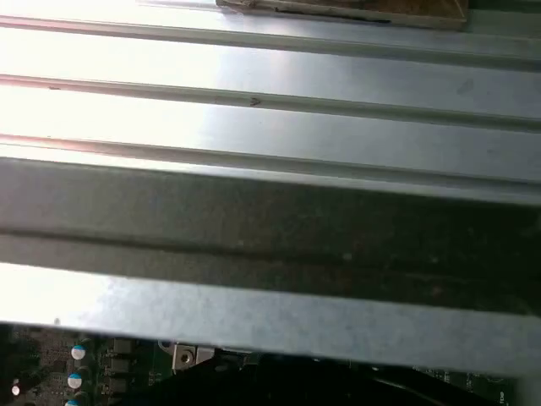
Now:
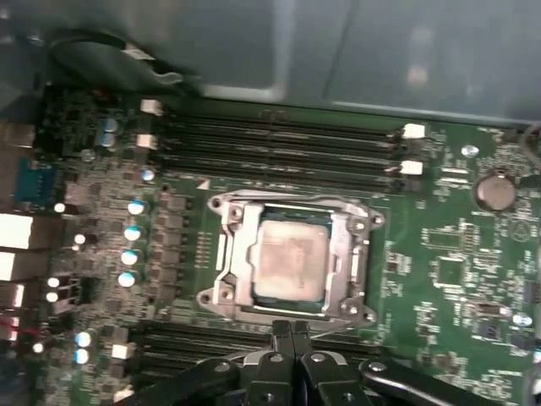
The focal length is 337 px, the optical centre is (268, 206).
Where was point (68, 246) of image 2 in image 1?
[6, 389]
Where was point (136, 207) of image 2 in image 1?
[80, 352]
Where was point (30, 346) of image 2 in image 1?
out of view
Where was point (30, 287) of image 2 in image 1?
out of view
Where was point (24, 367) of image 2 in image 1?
out of view
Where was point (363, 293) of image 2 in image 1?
out of view
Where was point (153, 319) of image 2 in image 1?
out of view
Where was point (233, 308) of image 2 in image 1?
out of view
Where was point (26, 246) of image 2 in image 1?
out of view
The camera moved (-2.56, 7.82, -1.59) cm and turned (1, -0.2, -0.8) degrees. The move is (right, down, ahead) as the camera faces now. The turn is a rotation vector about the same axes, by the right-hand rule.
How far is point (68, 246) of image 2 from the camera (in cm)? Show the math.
Match in image 1: (6, 389)
Lens distortion: small
Without the rotation = (6, 389) rotated by (-1, 0.2, 0.8) degrees = (3, 392)
Disparity in y = 392 - 246 = 146 px
Pixels from centre = 392 - 206 = 186 px
Depth = (focal length * move down - pixels from centre * move ahead) / disparity = (337 * 7.82 - 186 * (-1.59)) / 146 = (2635.34 - (-295.74)) / 146 = 2931.08 / 146 = 20.1 cm
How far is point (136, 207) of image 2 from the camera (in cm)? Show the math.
Match in image 1: (80, 352)
Lens distortion: small
Without the rotation = (80, 352) rotated by (-1, 0.2, 0.8) degrees = (78, 356)
Disparity in y = 356 - 207 = 149 px
Pixels from centre = 356 - 206 = 150 px
Depth = (focal length * move down - pixels from centre * move ahead) / disparity = (337 * 7.82 - 150 * (-1.59)) / 149 = (2635.34 - (-238.5)) / 149 = 2873.84 / 149 = 19.3 cm
